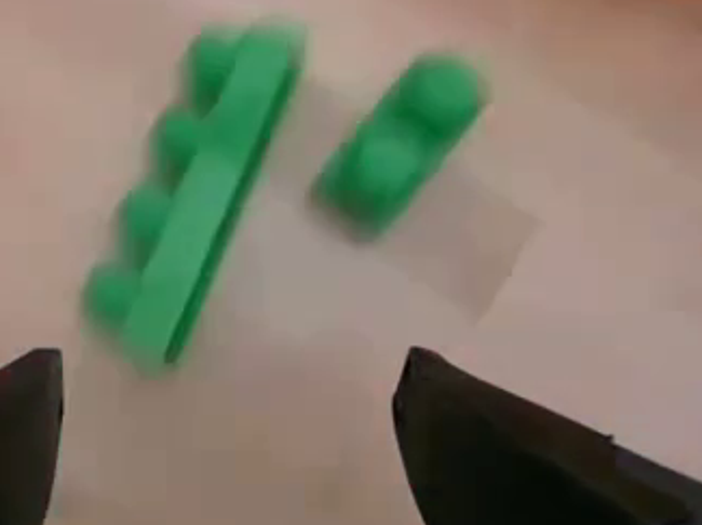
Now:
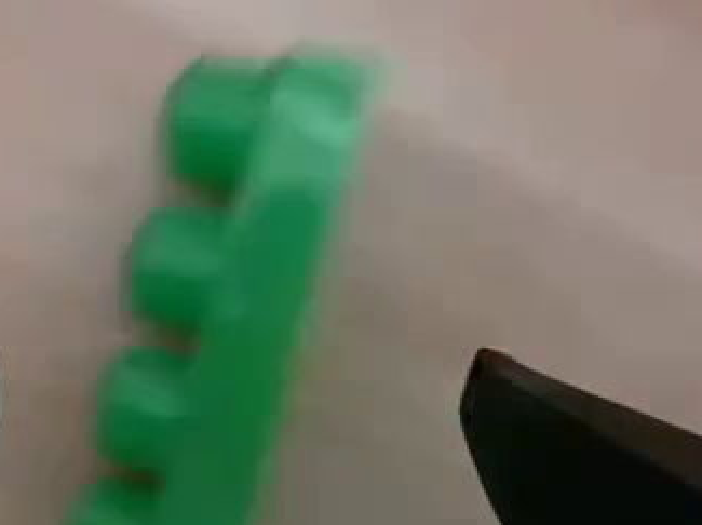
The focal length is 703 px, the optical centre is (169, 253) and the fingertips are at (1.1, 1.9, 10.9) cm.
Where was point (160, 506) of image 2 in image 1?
[150, 259]
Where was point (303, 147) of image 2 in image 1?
[257, 74]
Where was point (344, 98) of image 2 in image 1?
[283, 51]
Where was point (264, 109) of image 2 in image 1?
[238, 55]
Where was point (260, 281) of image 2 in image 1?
[225, 141]
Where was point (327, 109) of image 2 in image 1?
[271, 57]
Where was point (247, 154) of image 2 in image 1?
[226, 77]
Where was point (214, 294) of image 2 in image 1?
[198, 153]
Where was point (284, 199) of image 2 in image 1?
[244, 97]
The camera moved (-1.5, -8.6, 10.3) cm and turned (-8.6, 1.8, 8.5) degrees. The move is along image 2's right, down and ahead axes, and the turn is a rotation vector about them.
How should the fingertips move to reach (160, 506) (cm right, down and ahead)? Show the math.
In image 1: (150, 259)
Lens distortion: small
With the camera's turn undone = (150, 259) rotated by (8.6, -1.8, -8.5) degrees = (121, 158)
Parallax in y = 158 − 506 = -348 px
Pixels from centre = 158 − 253 = -95 px
Depth = (focal length × move down − pixels from centre × move ahead) ÷ parallax = (703 × (-8.6) − (-95) × 10.3) ÷ (-348) = (-6045.8 − (-978.5)) ÷ (-348) = -5067.3 ÷ (-348) = 14.6 cm
Right of the camera = (x − centre x) × depth ÷ focal length = (160 − 169) × 14.6 ÷ 703 = -0.2 cm
Down from the camera = (y − centre y) × depth ÷ focal length = (506 − 253) × 14.6 ÷ 703 = 5.3 cm
Offset = (right, down, depth) − fingertips = (-0.2, 5.3, 14.6) − (1.1, 1.9, 10.9) = (-1.3, 3.4, 3.7) cm
Would the fingertips close on that exact spot? no
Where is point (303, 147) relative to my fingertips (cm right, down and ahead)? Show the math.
In image 1: (257, 74)
Lens distortion: small
With the camera's turn undone = (257, 74) rotated by (8.6, -1.8, -8.5) degrees = (202, -53)
Parallax in y = -53 − 147 = -200 px
Pixels from centre = -53 − 253 = -306 px
Depth = (focal length × move down − pixels from centre × move ahead) ÷ parallax = (703 × (-8.6) − (-306) × 10.3) ÷ (-200) = (-6045.8 − (-3151.8)) ÷ (-200) = -2894 ÷ (-200) = 14.5 cm
Right of the camera = (x − centre x) × depth ÷ focal length = (303 − 169) × 14.5 ÷ 703 = 2.8 cm
Down from the camera = (y − centre y) × depth ÷ focal length = (147 − 253) × 14.5 ÷ 703 = -2.2 cm
Offset = (right, down, depth) − fingertips = (2.8, -2.2, 14.5) − (1.1, 1.9, 10.9) = (1.7, -4.1, 3.6) cm
Would the fingertips close on that exact spot? no
